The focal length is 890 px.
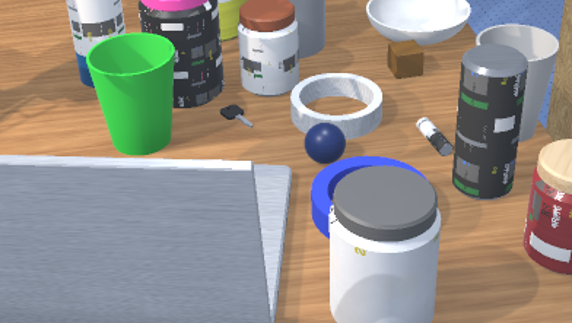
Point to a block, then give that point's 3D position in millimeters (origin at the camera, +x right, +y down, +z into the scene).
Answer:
[406, 59], at (130, -112, 979)

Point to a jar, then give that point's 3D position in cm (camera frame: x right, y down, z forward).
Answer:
(384,253), at (6.6, 6.2, 62.1)

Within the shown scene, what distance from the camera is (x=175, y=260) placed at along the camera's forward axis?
23.72 inches

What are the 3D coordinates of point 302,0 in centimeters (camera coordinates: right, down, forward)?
(1.9, -18.0, 99.6)

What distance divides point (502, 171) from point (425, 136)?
11.4 centimetres

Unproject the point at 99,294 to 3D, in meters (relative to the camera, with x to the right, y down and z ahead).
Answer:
(-0.135, 0.096, 0.644)

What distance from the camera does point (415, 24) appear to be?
3.575 ft

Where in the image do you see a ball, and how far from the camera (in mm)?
[324, 143], 841 mm

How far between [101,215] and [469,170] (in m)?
0.362

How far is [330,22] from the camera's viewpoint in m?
1.110

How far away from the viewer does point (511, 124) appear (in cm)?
76.8

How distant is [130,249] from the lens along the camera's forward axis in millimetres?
596

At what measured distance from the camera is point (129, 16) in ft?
3.758

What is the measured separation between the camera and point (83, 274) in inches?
24.59

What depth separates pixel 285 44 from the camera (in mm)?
933

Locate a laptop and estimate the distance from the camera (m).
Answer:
(51, 240), 0.596 m
